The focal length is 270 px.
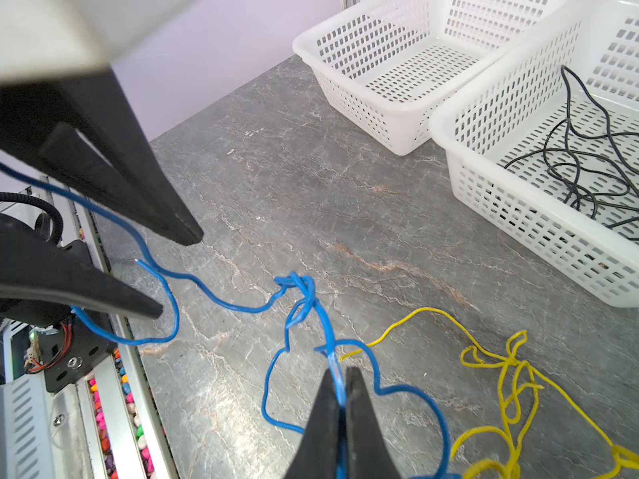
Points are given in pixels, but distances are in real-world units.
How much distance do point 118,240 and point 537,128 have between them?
0.63m

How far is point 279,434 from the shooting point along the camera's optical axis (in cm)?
25.2

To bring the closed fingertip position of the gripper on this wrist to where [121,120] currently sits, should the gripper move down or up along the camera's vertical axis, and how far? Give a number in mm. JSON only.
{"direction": "up", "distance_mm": 85}

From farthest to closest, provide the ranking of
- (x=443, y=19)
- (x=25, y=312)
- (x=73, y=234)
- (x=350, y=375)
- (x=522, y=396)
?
(x=443, y=19) → (x=73, y=234) → (x=25, y=312) → (x=522, y=396) → (x=350, y=375)

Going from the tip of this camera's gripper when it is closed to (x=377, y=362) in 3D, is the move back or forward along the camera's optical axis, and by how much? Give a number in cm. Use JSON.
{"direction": "forward", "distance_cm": 16.5}

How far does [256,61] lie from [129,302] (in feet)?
2.21

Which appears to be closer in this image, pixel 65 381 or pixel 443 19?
pixel 65 381

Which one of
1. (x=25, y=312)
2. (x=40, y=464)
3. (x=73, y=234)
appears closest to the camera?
(x=40, y=464)

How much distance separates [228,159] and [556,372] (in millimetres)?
496

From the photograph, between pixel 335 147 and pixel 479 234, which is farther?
pixel 335 147

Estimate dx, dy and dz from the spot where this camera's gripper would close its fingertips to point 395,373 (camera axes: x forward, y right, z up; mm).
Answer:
(158, 67, -71)

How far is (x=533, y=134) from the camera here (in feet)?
1.14

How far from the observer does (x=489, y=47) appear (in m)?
0.45

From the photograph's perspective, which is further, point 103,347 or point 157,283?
point 157,283

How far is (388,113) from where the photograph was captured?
30.9 cm

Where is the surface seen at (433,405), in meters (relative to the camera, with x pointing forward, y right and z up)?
(0.229, 0.099, -0.134)

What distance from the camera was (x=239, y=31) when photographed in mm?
579

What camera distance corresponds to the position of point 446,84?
0.28 metres

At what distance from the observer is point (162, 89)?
555 mm

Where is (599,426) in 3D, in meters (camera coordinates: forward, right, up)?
(0.201, 0.223, -0.140)

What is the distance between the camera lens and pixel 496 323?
0.25m

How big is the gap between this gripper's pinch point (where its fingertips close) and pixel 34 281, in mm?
93

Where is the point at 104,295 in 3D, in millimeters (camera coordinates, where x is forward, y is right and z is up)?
(95, -71, -17)

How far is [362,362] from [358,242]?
0.13 meters

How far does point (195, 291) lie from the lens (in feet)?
1.14

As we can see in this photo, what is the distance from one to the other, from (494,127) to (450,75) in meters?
0.19

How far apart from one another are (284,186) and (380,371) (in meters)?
0.27
